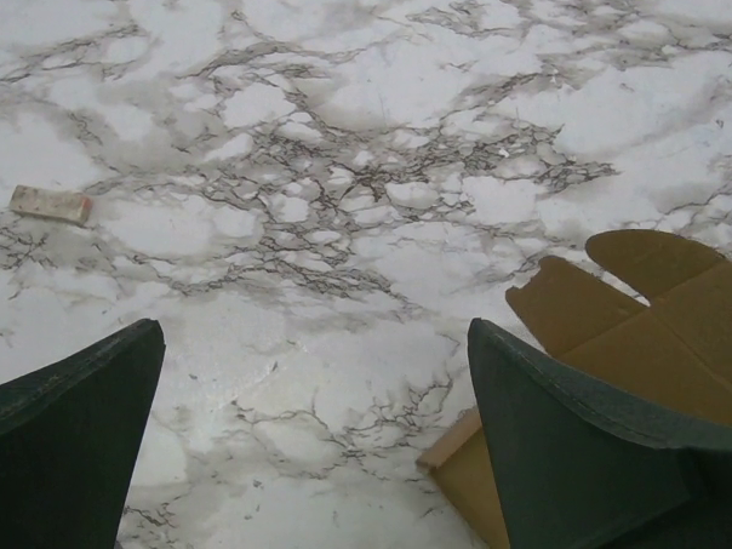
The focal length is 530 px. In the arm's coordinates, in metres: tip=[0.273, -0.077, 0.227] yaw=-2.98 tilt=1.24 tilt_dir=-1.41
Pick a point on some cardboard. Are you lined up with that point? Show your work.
Cardboard: pixel (707, 352)
Going straight down, the gripper lands at: (322, 408)
Error right in the picture ≈ 0.157 m
Error up in the picture ≈ 0.006 m
Picture right, in the arm's axes = (cos(yaw), sin(yaw)) = (cos(-2.98), sin(-2.98)) = (-0.987, -0.161)
Picture up, in the arm's axes = (-sin(yaw), cos(yaw)) = (0.161, -0.987)
Move = error right × picture right + error up × picture up = 0.157 × (-0.987, -0.161) + 0.006 × (0.161, -0.987) = (-0.154, -0.031) m
New position = tip + move = (0.273, -0.077) + (-0.154, -0.031) = (0.119, -0.108) m
Length of the move = √((-0.154)² + (-0.031)²) = 0.157 m
Lined up (within 0.02 m)? 0.157 ≥ 0.02, so no
